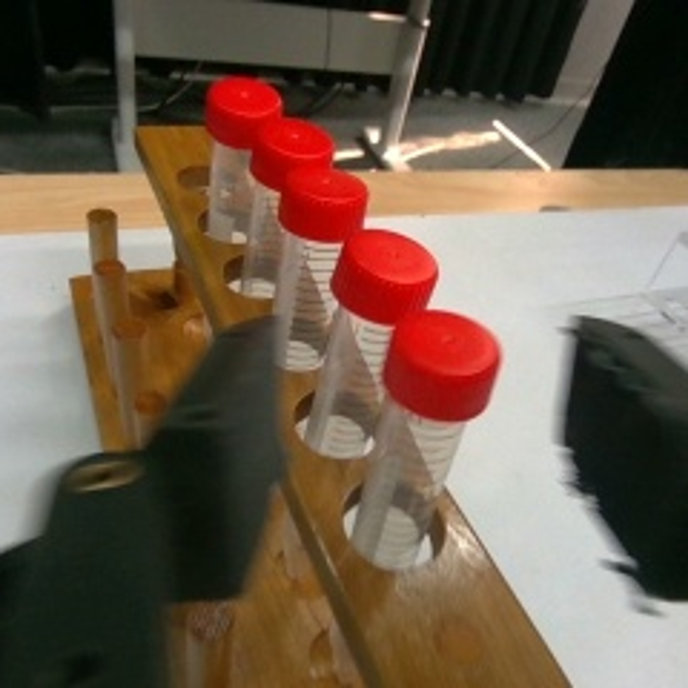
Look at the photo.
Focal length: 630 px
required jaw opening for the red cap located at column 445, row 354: 1.8cm
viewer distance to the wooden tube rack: 12.2cm
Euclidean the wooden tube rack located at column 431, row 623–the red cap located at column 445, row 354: 5.5cm
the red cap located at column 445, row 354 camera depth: 10.8cm
